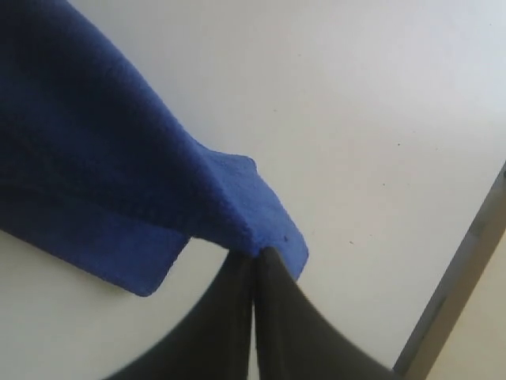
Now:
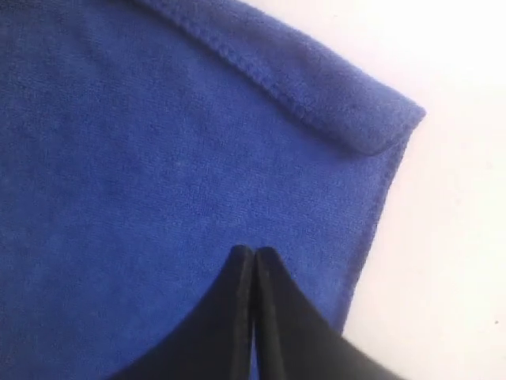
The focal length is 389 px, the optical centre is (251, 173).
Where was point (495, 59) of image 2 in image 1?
[422, 36]
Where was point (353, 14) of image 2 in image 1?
out of view
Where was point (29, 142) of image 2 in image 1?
out of view
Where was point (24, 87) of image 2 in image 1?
out of view
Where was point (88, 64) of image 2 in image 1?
out of view
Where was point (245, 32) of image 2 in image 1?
out of view
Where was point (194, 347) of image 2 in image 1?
on the gripper
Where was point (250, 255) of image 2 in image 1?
on the gripper
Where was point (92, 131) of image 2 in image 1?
out of view
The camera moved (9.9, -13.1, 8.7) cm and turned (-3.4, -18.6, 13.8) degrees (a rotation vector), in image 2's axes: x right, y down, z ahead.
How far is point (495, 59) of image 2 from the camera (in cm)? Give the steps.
Same point in image 1: (422, 36)
Lens distortion: small
Without the rotation = (422, 36) rotated by (3.4, 18.6, -13.8) degrees = (557, -89)
Parallax in y = -89 - 59 = -148 px
Pixels from centre = -89 - 173 = -262 px
Depth = (focal length * move down - pixels from centre * move ahead) / parallax = (389 * (-13.1) - (-262) * 8.7) / (-148) = (-5095.9 - (-2279.4)) / (-148) = -2816.5 / (-148) = 19.0 cm
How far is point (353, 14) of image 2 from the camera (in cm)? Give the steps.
Same point in image 1: out of view, so can't triangulate
Depth ~ 18.7 cm
